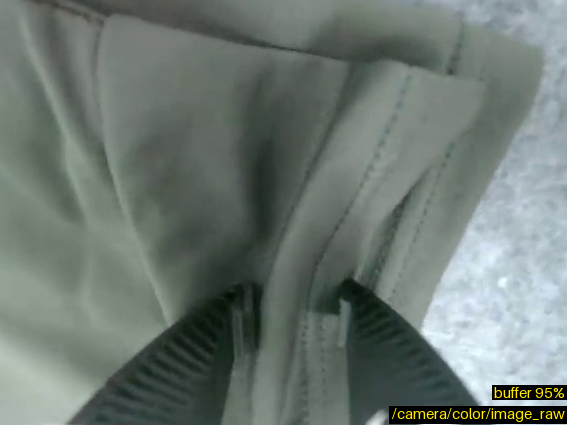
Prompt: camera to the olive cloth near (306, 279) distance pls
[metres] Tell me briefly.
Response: It's about 0.118m away.

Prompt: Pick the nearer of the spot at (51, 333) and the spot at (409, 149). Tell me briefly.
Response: That's the spot at (409, 149).

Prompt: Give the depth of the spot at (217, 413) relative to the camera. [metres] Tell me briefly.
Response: Estimated at 0.104m.

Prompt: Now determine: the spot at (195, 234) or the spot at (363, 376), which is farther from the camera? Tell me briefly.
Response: The spot at (195, 234) is further.

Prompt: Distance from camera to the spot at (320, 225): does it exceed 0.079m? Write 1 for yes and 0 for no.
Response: 1

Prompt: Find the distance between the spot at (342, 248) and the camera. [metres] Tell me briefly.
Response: The camera is 0.113m from the spot at (342, 248).

